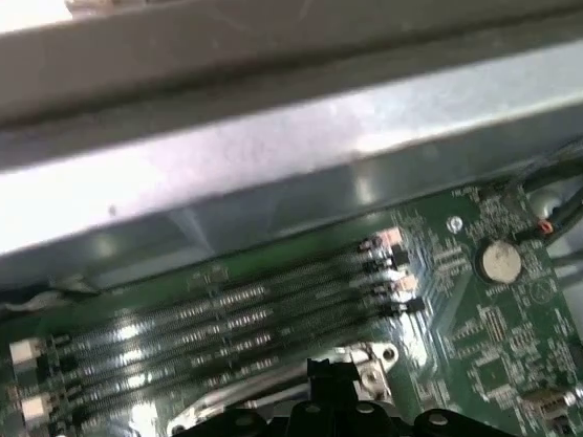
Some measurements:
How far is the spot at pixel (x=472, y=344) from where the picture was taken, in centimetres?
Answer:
19.2 centimetres
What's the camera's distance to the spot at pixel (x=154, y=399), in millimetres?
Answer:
172 millimetres
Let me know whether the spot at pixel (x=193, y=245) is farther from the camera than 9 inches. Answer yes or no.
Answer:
no
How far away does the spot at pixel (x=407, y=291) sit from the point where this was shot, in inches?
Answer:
7.0 inches
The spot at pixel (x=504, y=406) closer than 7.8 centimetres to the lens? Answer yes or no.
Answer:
no
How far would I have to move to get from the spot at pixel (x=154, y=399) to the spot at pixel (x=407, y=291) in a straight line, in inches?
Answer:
4.5 inches
